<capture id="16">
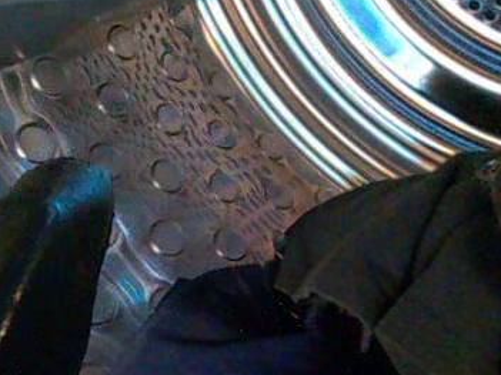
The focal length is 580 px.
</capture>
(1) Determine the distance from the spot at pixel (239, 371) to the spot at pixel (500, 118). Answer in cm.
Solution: Roughly 31.4 cm.
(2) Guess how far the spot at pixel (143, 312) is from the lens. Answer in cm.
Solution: Roughly 31.5 cm.
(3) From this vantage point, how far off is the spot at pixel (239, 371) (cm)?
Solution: Roughly 19.9 cm.
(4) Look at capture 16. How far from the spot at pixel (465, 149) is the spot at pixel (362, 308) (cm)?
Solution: Roughly 25.1 cm.
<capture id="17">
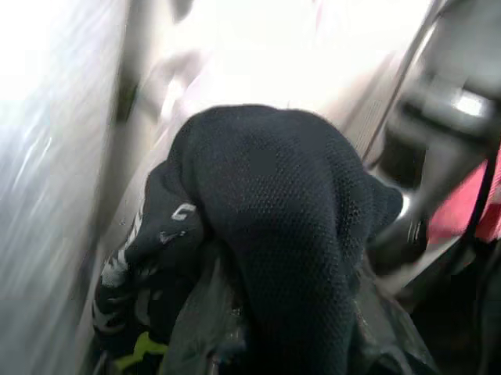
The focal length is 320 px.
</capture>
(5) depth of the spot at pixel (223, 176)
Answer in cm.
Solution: Roughly 6.9 cm.
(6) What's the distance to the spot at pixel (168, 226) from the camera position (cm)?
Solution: Roughly 8.4 cm.
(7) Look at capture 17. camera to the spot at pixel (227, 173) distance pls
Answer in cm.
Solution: Roughly 6.8 cm.
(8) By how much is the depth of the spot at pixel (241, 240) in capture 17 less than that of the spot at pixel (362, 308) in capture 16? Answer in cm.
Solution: 16.5 cm.
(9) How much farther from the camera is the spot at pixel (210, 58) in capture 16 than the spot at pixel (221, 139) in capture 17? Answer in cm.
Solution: 35.9 cm.
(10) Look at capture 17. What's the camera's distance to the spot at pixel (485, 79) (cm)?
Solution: Roughly 17.6 cm.
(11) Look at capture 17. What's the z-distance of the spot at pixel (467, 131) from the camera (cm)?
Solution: Roughly 18.8 cm.
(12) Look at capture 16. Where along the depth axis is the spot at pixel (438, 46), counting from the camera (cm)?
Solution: Roughly 43.7 cm.
